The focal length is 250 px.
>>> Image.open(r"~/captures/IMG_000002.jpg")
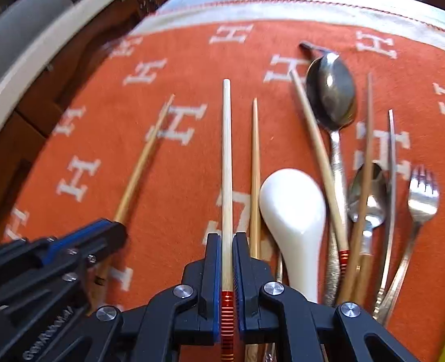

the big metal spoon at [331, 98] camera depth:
16.5 cm
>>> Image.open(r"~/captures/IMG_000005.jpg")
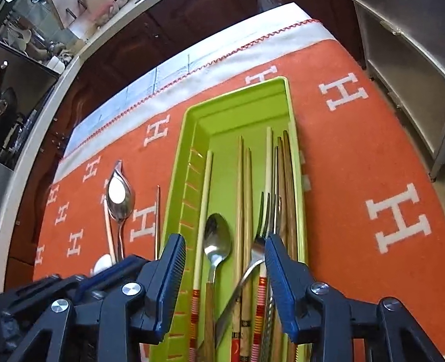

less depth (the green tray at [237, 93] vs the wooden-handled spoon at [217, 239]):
the wooden-handled spoon
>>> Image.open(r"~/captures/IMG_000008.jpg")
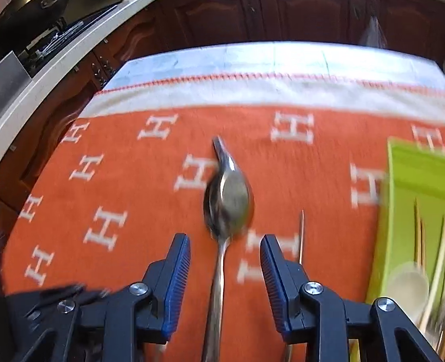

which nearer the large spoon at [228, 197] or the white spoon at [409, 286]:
the white spoon
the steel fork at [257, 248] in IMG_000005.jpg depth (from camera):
19.6 cm
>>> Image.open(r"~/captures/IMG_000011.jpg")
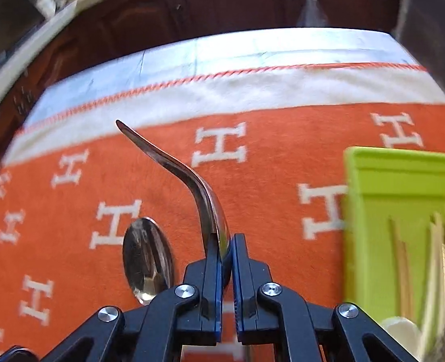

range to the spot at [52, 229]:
20.1 cm
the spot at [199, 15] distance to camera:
66.1 cm
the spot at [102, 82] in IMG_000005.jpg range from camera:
93.1 cm
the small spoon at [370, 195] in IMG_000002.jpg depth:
13.3 cm
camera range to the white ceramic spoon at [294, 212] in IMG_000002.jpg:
13.5 cm
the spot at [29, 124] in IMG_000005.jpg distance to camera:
69.8 cm
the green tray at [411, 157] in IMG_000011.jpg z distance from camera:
12.5 cm
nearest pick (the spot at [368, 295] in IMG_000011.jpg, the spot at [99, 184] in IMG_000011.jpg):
the spot at [368, 295] in IMG_000011.jpg
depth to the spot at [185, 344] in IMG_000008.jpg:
16.3 cm
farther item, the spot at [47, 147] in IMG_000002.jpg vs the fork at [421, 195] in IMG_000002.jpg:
the spot at [47, 147] in IMG_000002.jpg
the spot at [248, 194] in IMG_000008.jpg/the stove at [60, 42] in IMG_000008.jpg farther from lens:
the stove at [60, 42] in IMG_000008.jpg
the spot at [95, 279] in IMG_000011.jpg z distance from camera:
16.8 cm
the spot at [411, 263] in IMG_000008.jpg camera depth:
15.3 cm
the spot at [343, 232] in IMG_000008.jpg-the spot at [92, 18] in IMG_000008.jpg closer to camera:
the spot at [343, 232] in IMG_000008.jpg
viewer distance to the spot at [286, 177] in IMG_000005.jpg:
21.6 cm
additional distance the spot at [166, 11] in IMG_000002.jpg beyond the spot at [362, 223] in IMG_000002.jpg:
24.8 cm
